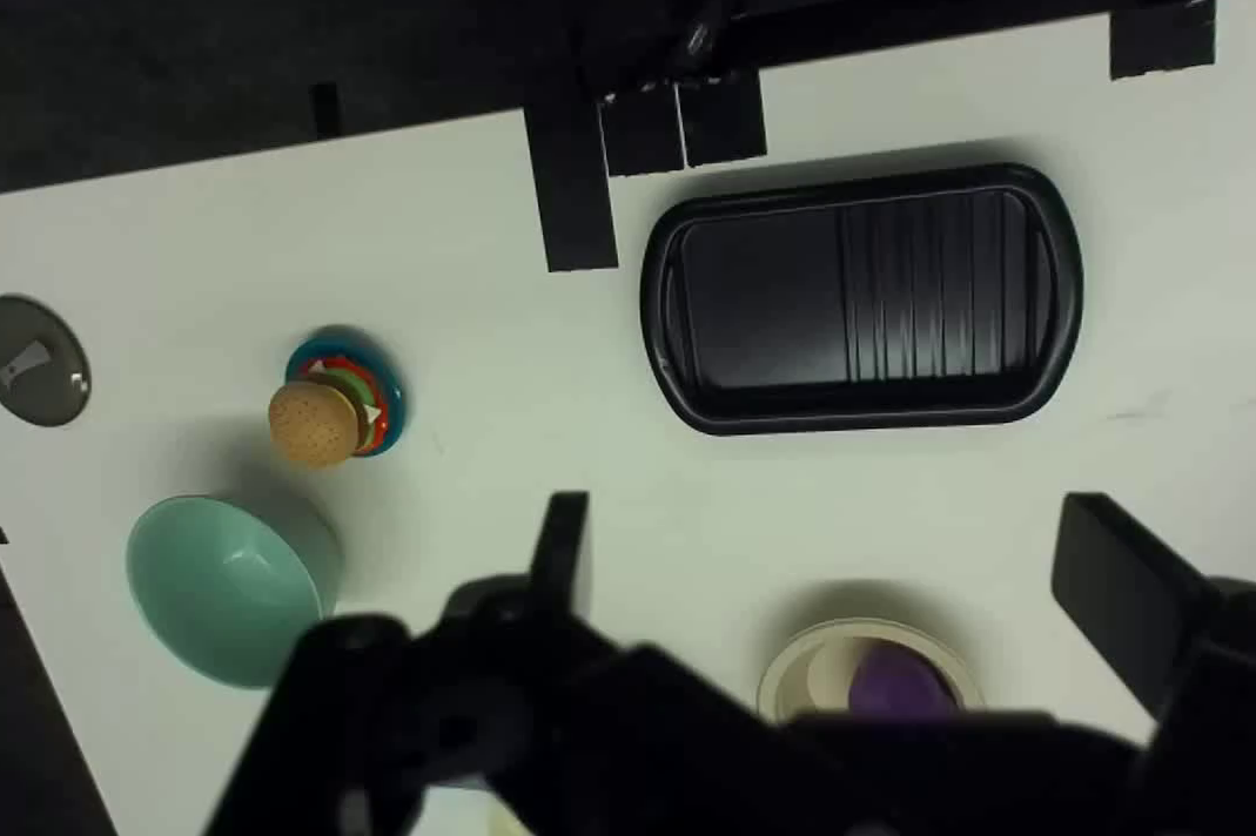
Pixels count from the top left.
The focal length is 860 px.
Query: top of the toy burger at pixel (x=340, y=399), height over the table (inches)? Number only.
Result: 3.0
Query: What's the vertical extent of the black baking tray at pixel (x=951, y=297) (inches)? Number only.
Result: 0.9
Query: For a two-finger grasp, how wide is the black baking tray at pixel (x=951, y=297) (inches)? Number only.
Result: 6.0
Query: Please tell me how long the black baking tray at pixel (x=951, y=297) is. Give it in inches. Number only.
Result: 10.2
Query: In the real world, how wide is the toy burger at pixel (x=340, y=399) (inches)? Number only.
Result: 3.4
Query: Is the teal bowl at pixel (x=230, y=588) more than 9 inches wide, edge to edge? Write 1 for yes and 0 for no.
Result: 0
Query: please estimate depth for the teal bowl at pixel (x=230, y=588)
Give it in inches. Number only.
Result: 28.6
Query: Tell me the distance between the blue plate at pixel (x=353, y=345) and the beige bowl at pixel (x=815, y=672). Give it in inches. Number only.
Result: 16.7
